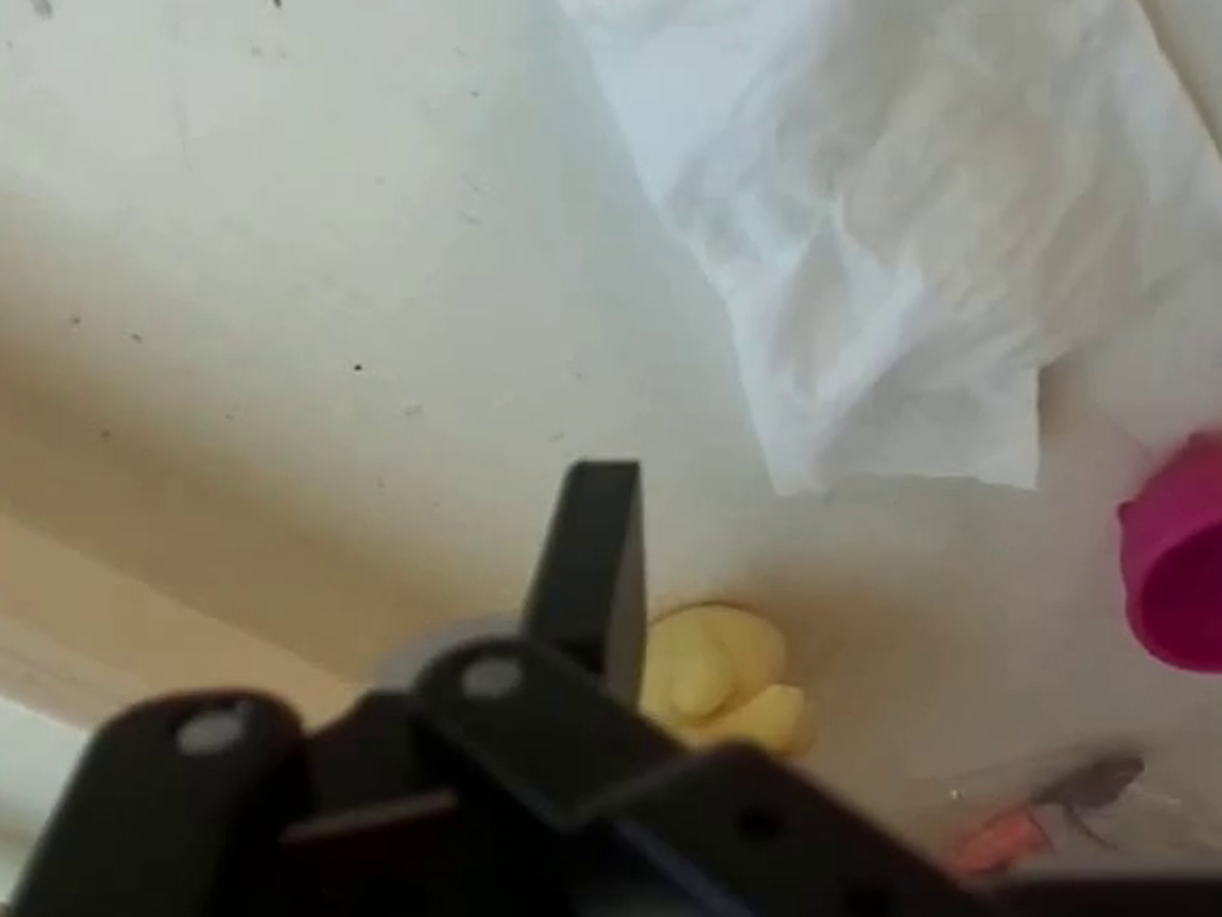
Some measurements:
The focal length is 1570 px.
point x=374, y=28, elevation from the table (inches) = 0.0
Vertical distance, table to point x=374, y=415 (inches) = 0.0
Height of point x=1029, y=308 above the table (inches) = 0.8
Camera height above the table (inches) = 11.3
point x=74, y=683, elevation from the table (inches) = 2.1
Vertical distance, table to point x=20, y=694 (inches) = 2.4
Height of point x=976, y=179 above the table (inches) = 0.6
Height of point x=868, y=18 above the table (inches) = 1.0
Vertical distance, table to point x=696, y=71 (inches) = 1.1
